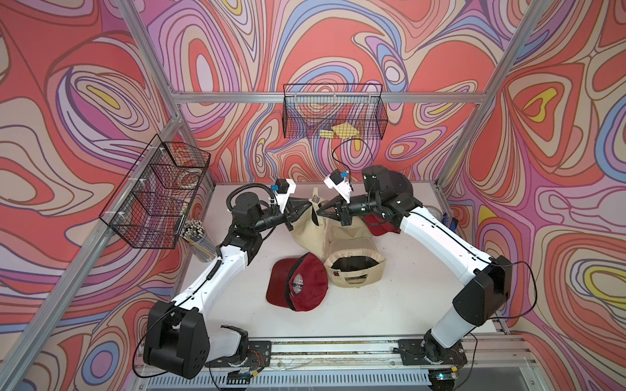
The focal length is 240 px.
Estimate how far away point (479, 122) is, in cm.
97.2
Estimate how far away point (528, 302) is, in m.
0.752
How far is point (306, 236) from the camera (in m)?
0.719
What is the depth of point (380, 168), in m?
0.603
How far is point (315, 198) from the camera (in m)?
0.703
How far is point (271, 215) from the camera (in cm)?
65.4
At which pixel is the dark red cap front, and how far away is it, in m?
(301, 283), 0.890 m
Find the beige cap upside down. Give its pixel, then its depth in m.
(350, 263), 0.892 m
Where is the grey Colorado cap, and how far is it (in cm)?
(389, 182), 60.3 cm
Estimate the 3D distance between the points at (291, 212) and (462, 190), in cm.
86.8
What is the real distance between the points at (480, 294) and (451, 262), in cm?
7.5
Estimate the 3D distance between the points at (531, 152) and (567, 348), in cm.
55.9
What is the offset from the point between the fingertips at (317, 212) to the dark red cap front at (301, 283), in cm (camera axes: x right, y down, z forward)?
-5.8, 27.0, 17.8
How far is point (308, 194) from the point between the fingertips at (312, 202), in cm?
3.4
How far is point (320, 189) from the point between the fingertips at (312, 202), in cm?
6.9
